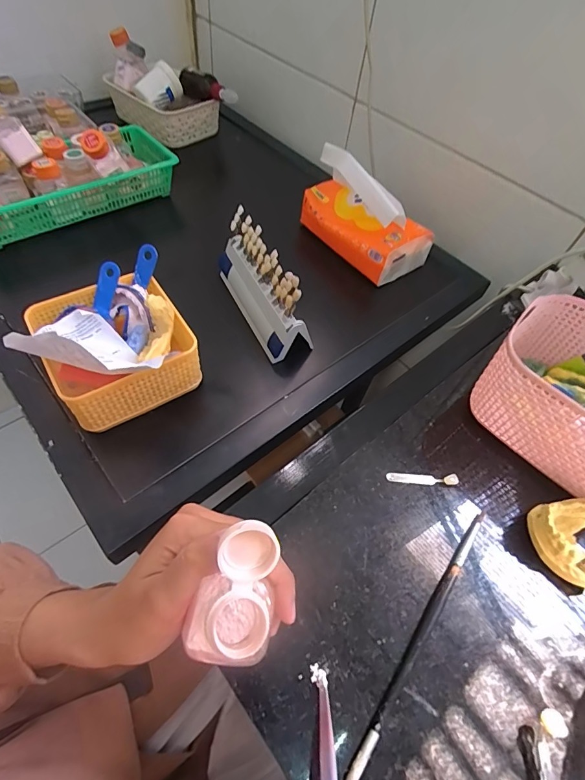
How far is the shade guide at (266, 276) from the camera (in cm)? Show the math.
Edge pixels: (233, 217), (311, 350)
True size ≈ 18.4 cm
Size in pixels = √((311 - 233)² + (350 - 217)²) = 154 px
Focal length ≈ 390 px
Depth = focal length × true size / size in pixels = 390 × 18.4 / 154 = 46.6 cm
